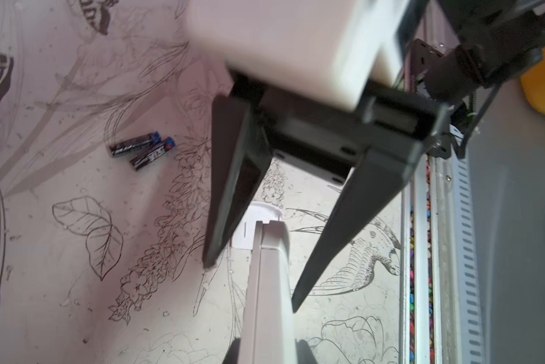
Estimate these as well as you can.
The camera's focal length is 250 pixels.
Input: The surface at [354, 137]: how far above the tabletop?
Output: 15.6 cm
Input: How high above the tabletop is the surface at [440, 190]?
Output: 0.0 cm
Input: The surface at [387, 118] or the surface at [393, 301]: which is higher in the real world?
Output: the surface at [387, 118]
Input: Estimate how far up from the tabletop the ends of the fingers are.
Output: 13.4 cm
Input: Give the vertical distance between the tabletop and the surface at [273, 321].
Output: 15.2 cm
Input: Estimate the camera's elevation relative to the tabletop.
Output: 23.3 cm
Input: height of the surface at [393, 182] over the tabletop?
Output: 16.0 cm
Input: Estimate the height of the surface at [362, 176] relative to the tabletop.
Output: 15.4 cm
